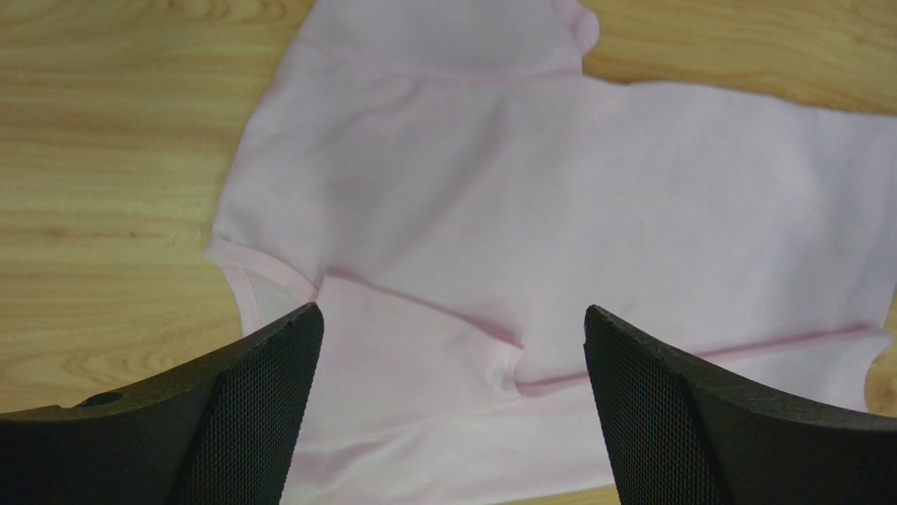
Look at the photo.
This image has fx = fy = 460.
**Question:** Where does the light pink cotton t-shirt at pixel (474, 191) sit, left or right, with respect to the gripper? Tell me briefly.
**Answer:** Right, no doubt.

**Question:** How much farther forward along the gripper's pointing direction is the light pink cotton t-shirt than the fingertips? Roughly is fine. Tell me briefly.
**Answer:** About 148 mm, forward only.

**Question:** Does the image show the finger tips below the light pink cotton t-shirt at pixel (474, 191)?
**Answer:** Yes.

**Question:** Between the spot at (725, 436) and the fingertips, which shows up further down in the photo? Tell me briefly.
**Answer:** The spot at (725, 436) is further down in the photo.

